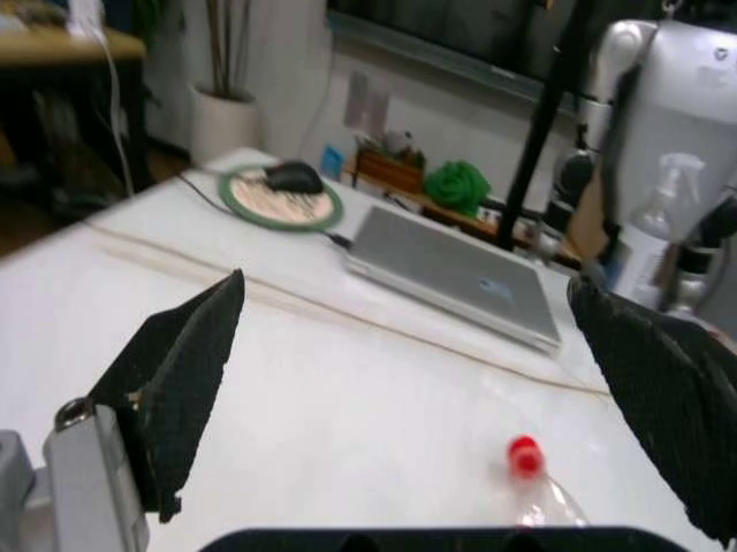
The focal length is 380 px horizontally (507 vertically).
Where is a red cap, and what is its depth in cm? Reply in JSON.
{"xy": [523, 455], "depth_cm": 33.1}
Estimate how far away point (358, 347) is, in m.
0.422
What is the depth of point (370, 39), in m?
2.043
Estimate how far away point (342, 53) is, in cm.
220.9
